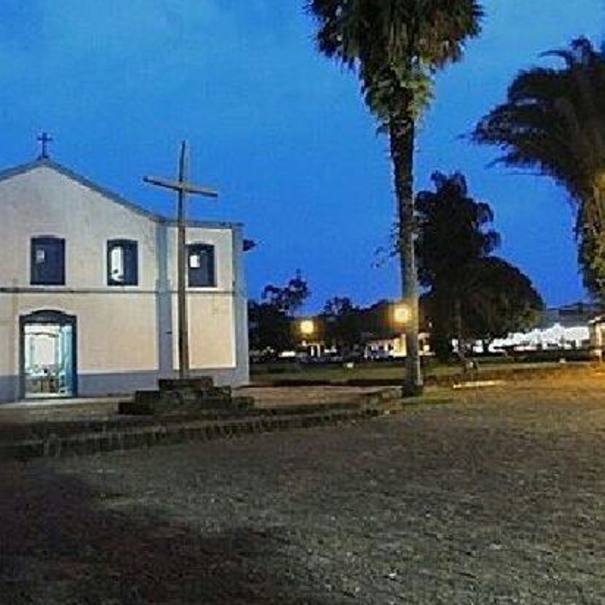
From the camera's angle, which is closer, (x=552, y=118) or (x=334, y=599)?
(x=334, y=599)

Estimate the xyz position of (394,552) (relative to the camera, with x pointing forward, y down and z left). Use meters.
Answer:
(4.47, 1.29, -0.47)

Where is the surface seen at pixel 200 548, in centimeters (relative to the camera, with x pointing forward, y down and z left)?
(456, 131, 54)

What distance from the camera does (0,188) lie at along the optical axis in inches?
673

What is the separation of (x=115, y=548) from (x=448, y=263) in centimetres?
2493

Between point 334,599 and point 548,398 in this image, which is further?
point 548,398

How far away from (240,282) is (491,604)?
16422 mm

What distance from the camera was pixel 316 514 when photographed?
17.9ft

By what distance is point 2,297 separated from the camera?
16859 millimetres

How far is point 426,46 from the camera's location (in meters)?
15.1

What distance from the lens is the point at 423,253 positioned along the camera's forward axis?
28.6 meters

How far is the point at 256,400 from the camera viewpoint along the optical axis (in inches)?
561

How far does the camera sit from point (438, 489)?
20.6 feet

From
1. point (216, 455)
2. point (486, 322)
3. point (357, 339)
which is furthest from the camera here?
point (357, 339)

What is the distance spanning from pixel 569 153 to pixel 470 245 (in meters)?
5.91

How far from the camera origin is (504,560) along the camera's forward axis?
4.31 metres

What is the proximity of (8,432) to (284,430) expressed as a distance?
134 inches

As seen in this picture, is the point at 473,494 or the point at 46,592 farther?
the point at 473,494

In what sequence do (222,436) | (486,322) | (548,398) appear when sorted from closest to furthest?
(222,436), (548,398), (486,322)

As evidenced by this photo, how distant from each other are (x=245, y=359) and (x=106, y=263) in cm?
405

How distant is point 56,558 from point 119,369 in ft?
45.6

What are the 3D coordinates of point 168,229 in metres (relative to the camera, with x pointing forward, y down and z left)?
(18.78, -1.62, 2.99)

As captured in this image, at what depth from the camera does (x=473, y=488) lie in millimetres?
6294
